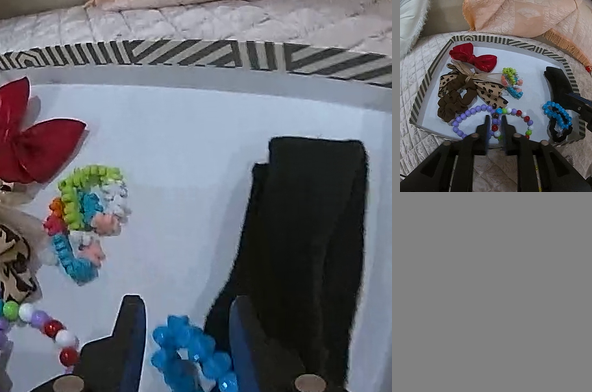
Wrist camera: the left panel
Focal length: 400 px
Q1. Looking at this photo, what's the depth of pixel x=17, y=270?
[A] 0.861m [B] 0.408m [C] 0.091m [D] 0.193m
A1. [D] 0.193m

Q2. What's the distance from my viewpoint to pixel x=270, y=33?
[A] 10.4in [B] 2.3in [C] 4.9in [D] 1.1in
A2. [A] 10.4in

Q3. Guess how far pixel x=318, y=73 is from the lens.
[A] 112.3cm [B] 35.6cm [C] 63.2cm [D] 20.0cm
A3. [D] 20.0cm

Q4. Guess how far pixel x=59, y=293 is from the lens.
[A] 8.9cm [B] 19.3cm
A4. [B] 19.3cm

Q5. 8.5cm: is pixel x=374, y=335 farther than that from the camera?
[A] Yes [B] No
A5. [A] Yes

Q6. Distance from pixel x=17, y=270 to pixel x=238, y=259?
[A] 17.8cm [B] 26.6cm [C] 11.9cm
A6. [C] 11.9cm

